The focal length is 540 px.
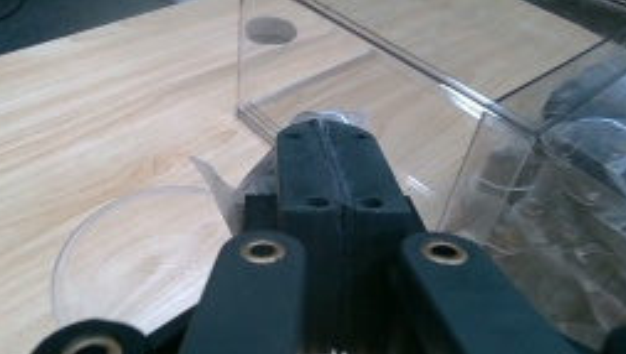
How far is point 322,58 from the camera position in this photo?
0.279m

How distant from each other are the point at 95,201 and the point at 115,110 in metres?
0.086

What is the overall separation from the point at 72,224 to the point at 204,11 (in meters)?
0.259

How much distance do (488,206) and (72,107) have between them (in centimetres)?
27.1

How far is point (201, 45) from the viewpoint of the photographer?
0.431 meters

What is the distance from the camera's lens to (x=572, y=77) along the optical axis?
252mm

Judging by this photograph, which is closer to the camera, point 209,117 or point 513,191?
point 513,191

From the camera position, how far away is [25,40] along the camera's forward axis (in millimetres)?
1501

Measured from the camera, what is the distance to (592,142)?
21.7 cm

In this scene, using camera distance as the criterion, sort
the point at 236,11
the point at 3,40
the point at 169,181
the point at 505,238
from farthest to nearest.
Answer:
the point at 3,40, the point at 236,11, the point at 169,181, the point at 505,238

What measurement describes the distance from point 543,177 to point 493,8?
176 mm

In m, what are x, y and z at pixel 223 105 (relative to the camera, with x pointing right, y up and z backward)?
(-0.064, 0.051, -0.376)

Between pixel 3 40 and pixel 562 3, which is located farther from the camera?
pixel 3 40

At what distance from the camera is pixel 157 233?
28.7 cm

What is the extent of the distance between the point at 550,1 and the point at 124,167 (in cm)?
27.6

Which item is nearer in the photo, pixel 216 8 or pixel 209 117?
pixel 209 117

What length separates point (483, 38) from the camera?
1.226 feet

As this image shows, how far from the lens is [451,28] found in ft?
1.281

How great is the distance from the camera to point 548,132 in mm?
215

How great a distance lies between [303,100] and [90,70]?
18.3cm

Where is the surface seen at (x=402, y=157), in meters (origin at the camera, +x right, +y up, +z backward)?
(0.043, 0.010, -0.267)

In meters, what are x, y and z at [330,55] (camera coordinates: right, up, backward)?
(0.009, 0.062, -0.274)

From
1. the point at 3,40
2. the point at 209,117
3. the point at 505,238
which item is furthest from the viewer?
the point at 3,40
